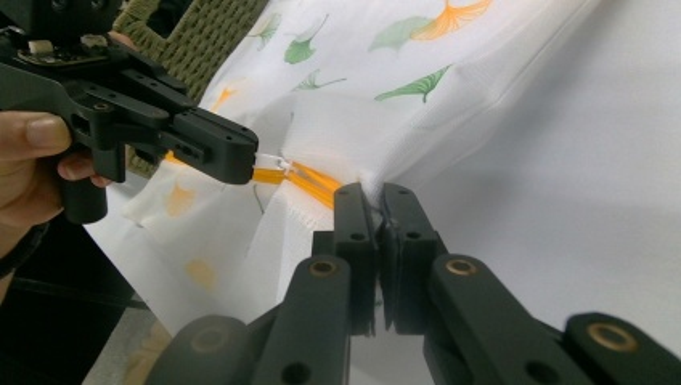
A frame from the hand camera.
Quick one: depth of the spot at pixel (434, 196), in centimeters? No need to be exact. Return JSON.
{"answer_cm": 17}

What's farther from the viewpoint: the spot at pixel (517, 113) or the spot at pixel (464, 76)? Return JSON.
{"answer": "spot at pixel (517, 113)"}

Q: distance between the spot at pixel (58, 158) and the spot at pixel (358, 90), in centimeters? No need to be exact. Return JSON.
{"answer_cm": 19}

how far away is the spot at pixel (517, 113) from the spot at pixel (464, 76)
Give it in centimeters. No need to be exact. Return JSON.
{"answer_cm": 5}

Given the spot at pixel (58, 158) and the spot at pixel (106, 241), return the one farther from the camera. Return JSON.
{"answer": "spot at pixel (106, 241)"}

